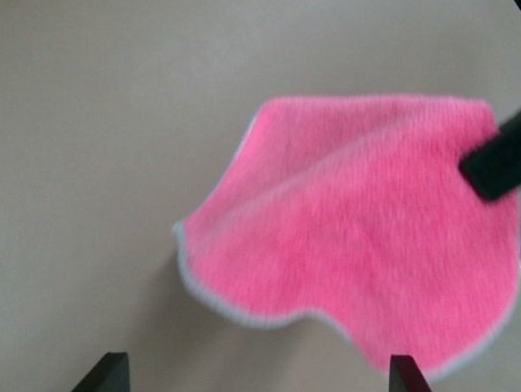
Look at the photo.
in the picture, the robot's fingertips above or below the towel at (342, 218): below
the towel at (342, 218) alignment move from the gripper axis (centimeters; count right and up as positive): (4.2, 4.2)
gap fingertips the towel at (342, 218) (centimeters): 11.4
